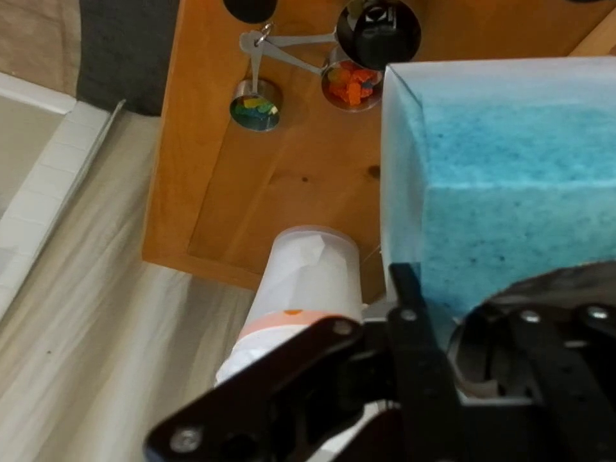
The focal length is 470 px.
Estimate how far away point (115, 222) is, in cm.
137.4
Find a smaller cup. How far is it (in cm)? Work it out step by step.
Position in the image: (256, 104)
Opposite edges: (249, 129), (264, 80)
Span in the image = √((264 - 249)² + (129 - 80)²) = 51 px
Actual span ≈ 6.5 cm
Depth = focal length × actual span / span in the image = 470 × 6.5 / 51 = 59.9 cm
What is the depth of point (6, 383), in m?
1.045
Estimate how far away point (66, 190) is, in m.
1.411
